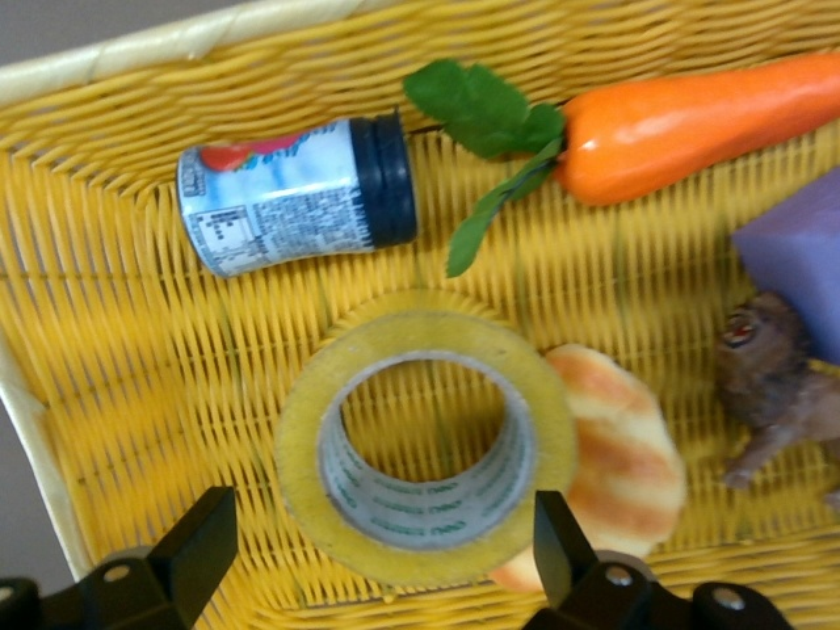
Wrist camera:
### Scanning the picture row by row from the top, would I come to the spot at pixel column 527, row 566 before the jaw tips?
no

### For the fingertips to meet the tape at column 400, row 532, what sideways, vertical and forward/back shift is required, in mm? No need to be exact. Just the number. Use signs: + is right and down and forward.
(+2, +34, +41)

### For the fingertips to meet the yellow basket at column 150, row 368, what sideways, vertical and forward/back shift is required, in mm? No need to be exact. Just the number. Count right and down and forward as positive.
(-108, -30, +62)

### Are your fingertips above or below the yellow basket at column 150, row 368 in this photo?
below

